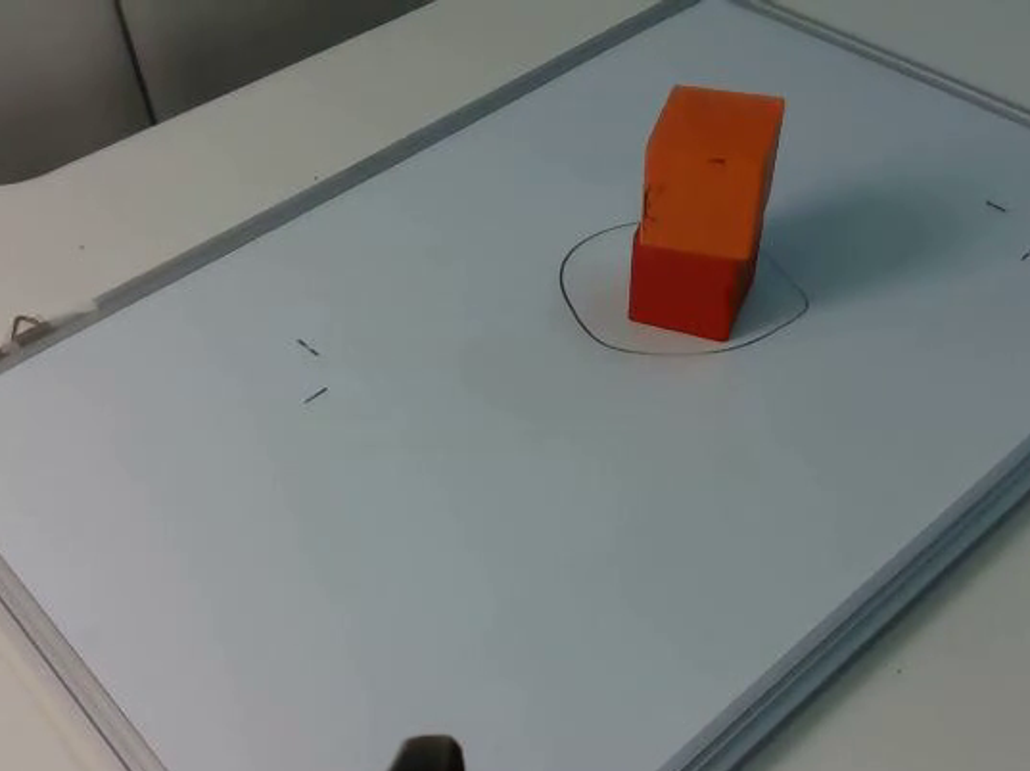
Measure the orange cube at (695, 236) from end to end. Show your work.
True size ≈ 11.2 cm
Endpoints: (678, 333), (722, 90)
Size in pixels = √((722 − 678)² + (333 − 90)²) = 247 px
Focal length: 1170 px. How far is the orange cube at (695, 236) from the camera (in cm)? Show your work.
Depth = focal length × true size ÷ size in pixels = 1170 × 11.2 ÷ 247 = 53.1 cm
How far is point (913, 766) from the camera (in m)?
0.424
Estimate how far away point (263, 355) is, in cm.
57.9
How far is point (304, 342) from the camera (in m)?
0.584
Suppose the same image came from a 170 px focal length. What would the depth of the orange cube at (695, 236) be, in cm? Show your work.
Depth = focal length × true size ÷ size in pixels = 170 × 11.2 ÷ 247 = 7.7 cm
